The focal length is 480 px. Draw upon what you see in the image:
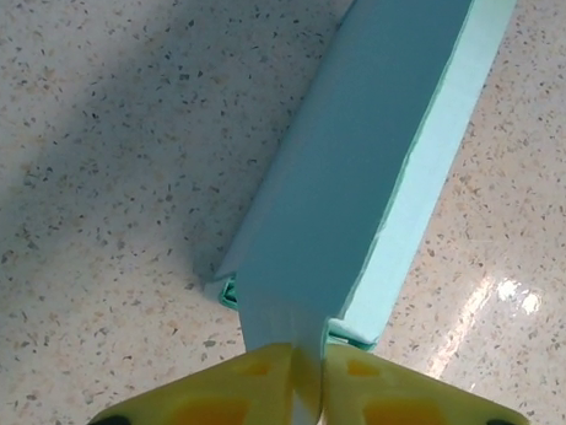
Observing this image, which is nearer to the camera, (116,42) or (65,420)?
(65,420)

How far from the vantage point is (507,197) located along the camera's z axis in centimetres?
24.7

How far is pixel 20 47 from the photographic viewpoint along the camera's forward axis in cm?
21.7

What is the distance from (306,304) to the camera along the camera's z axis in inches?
3.75

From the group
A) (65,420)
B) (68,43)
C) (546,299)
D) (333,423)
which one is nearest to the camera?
(333,423)

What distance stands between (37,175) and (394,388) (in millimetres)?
191

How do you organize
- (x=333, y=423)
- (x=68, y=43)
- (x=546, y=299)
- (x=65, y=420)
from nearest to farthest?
(x=333, y=423) < (x=65, y=420) < (x=68, y=43) < (x=546, y=299)

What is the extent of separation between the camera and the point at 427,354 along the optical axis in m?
0.23

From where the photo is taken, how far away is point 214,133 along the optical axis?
22.6cm

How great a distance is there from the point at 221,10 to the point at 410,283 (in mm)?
164

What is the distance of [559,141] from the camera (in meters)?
0.26

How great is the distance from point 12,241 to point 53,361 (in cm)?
5.3

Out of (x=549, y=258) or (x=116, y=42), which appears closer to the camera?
(x=116, y=42)

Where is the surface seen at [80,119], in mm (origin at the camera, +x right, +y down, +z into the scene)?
(-91, -42, 217)

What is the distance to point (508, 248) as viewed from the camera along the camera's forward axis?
24.3cm

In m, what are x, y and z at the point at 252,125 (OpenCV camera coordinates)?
(-0.015, -0.042, 0.230)

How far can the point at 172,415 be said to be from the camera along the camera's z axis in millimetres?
68

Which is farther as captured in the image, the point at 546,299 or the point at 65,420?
the point at 546,299

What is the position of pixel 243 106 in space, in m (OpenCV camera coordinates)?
(-0.019, -0.051, 0.230)

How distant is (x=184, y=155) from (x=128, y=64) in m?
0.05

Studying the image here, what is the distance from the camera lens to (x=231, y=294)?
21.5cm

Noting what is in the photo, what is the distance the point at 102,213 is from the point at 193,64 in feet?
0.27

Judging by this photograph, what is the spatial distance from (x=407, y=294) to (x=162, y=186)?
0.13 m
